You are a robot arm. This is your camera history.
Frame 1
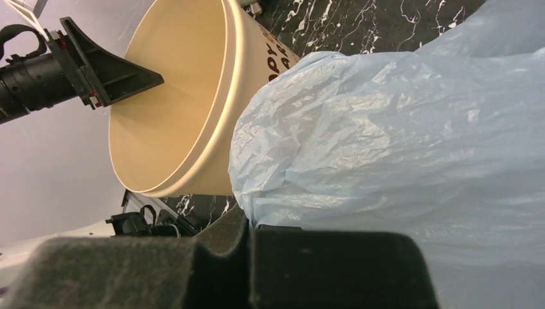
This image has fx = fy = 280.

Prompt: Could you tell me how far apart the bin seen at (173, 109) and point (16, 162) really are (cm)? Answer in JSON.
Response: {"value_cm": 53.1}

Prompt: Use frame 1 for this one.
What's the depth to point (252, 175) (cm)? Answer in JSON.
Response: {"value_cm": 12.5}

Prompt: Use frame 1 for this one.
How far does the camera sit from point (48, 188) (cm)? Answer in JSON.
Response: {"value_cm": 70.8}

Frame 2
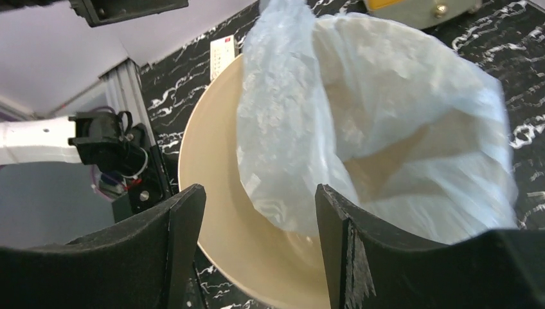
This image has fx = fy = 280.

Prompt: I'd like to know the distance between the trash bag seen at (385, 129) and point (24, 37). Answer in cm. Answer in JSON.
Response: {"value_cm": 74.0}

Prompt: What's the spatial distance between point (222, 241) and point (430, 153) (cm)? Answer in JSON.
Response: {"value_cm": 18.4}

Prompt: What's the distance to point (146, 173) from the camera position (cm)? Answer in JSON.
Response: {"value_cm": 54.6}

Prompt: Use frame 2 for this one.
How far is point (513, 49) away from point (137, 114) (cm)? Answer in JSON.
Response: {"value_cm": 72.2}

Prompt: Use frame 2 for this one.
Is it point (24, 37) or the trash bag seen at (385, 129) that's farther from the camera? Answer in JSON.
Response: {"value": "point (24, 37)"}

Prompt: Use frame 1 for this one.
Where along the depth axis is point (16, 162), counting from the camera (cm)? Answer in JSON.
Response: {"value_cm": 64.9}

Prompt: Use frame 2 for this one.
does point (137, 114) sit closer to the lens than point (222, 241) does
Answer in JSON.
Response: {"value": false}

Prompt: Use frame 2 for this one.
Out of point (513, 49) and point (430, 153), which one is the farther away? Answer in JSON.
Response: {"value": "point (513, 49)"}

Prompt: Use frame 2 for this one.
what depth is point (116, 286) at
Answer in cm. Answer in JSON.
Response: {"value_cm": 6.4}

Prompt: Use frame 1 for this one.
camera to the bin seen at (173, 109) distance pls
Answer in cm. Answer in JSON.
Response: {"value_cm": 40.1}

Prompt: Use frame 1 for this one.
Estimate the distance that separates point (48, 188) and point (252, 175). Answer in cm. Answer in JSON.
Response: {"value_cm": 81.7}

